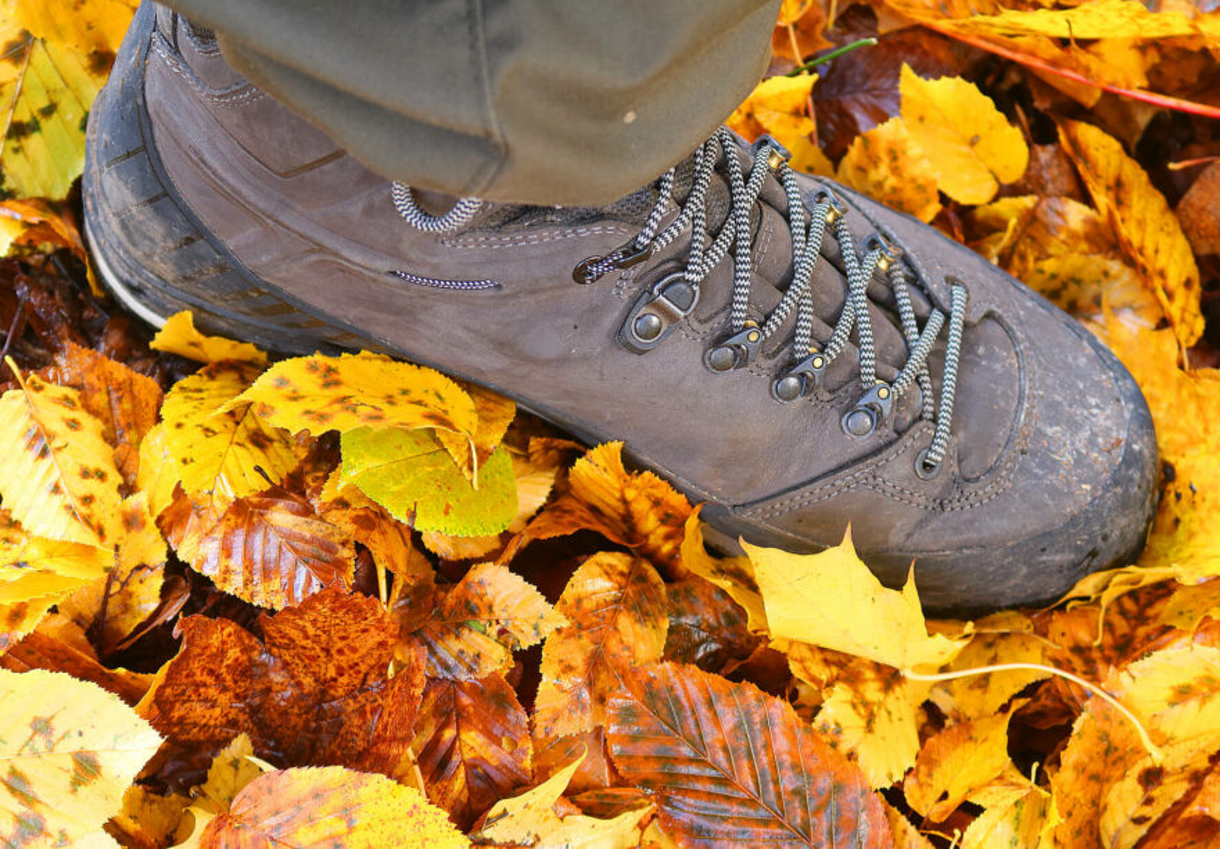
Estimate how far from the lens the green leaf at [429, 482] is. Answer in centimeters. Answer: 34.7
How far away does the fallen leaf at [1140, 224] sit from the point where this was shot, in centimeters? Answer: 44.2
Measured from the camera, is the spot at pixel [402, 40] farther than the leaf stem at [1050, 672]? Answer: no
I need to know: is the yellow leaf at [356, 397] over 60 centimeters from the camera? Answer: no
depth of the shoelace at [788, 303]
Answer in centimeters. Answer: 35.1
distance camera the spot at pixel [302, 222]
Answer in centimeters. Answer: 32.3
